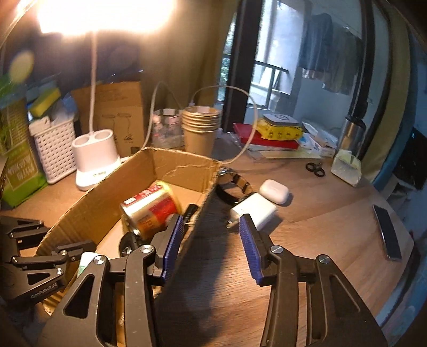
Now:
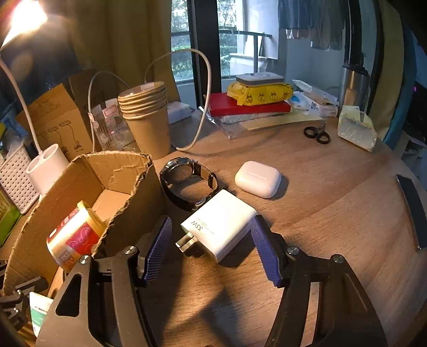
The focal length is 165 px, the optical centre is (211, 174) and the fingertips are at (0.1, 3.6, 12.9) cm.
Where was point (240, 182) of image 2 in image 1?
[263, 192]
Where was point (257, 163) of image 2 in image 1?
[275, 181]
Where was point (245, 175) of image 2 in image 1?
[267, 188]
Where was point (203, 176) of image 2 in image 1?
[239, 183]
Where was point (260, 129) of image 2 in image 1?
[274, 159]
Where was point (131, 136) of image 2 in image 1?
[181, 143]
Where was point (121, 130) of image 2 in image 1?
[170, 135]
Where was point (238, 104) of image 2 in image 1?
[262, 137]
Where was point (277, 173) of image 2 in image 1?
[287, 190]
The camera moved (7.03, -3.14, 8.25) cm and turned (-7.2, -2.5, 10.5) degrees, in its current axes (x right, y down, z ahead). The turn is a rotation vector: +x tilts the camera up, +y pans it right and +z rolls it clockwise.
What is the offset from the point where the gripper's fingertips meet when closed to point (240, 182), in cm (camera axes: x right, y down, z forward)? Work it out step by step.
In image 1: (263, 192)
Lens distortion: too large to triangulate
Depth ≈ 18.9 cm
Right of the camera = (x − centre x) × depth / focal length = (240 − 211) × 18.9 / 165 = 3.3 cm
Down from the camera = (y − centre y) × depth / focal length = (182 − 174) × 18.9 / 165 = 0.9 cm
From the fingertips = (right, down, depth) − fingertips = (3.3, 0.9, 18.9) − (0.1, 3.6, 12.9) = (3.2, -2.7, 6.0) cm
Between the fingers? no
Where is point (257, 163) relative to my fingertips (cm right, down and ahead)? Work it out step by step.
In image 1: (275, 181)
Lens distortion: too large to triangulate
Depth ≈ 19.9 cm
Right of the camera ≈ 5.7 cm
Down from the camera ≈ -1.4 cm
From the fingertips = (right, down, depth) − fingertips = (5.7, -1.4, 19.9) − (0.1, 3.6, 12.9) = (5.6, -5.0, 7.0) cm
Between the fingers? no
